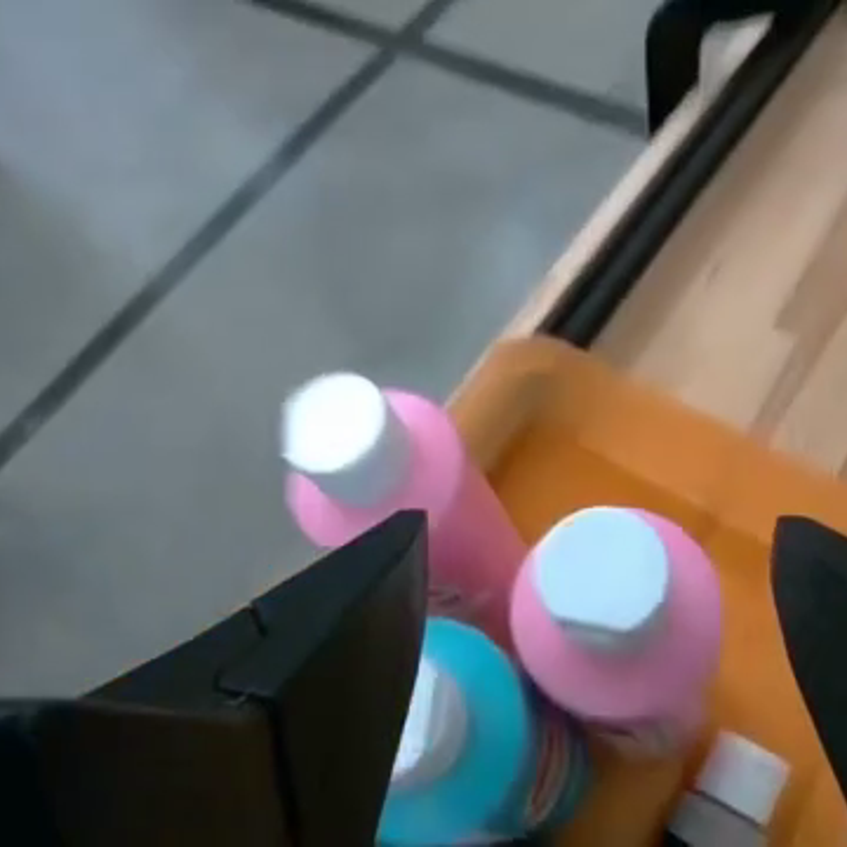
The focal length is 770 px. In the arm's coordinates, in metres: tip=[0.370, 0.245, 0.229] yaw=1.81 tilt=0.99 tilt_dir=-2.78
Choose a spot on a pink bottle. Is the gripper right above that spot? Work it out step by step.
Pink bottle: at (617, 627)
Spot straight below the gripper: (644, 696)
Error right in the picture ≈ -0.001 m
Error up in the picture ≈ 0.007 m
Picture right, in the arm's axes = (cos(yaw), sin(yaw)) = (cos(1.81), sin(1.81)) = (-0.237, 0.972)
Picture up, in the arm's axes = (-sin(yaw), cos(yaw)) = (-0.972, -0.237)
Move = error right · picture right + error up · picture up = -0.001 · (-0.237, 0.972) + 0.007 · (-0.972, -0.237) = (-0.007, -0.003) m
Goal = tip + move = (0.370, 0.245) + (-0.007, -0.003) = (0.363, 0.242) m
Distance to move = √((-0.007)² + (-0.003)²) = 0.008 m
Lined up (within 0.02 m)? 0.008 < 0.02, so yes
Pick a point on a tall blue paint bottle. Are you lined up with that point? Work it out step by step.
Tall blue paint bottle: at (492, 756)
Spot straight below the gripper: (644, 696)
Error right in the picture ≈ -0.032 m
Error up in the picture ≈ -0.010 m
Picture right, in the arm's axes = (cos(yaw), sin(yaw)) = (cos(1.81), sin(1.81)) = (-0.237, 0.972)
Picture up, in the arm's axes = (-sin(yaw), cos(yaw)) = (-0.972, -0.237)
Move = error right · picture right + error up · picture up = -0.032 · (-0.237, 0.972) + (-0.010) · (-0.972, -0.237) = (0.017, -0.029) m
Goal = tip + move = (0.370, 0.245) + (0.017, -0.029) = (0.387, 0.216) m
Distance to move = √(0.017² + (-0.029)²) = 0.034 m
Lined up (within 0.02 m)? 0.034 ≥ 0.02, so no
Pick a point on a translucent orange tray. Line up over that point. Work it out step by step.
Translucent orange tray: at (582, 438)
Spot straight below the gripper: (644, 696)
Error right in the picture ≈ -0.024 m
Error up in the picture ≈ 0.150 m
Picture right, in the arm's axes = (cos(yaw), sin(yaw)) = (cos(1.81), sin(1.81)) = (-0.237, 0.972)
Picture up, in the arm's axes = (-sin(yaw), cos(yaw)) = (-0.972, -0.237)
Move = error right · picture right + error up · picture up = -0.024 · (-0.237, 0.972) + 0.150 · (-0.972, -0.237) = (-0.140, -0.059) m
Goal = tip + move = (0.370, 0.245) + (-0.140, -0.059) = (0.230, 0.186) m
Distance to move = √((-0.140)² + (-0.059)²) = 0.152 m
Lined up before the move (within 0.02 m)? 0.152 ≥ 0.02, so no
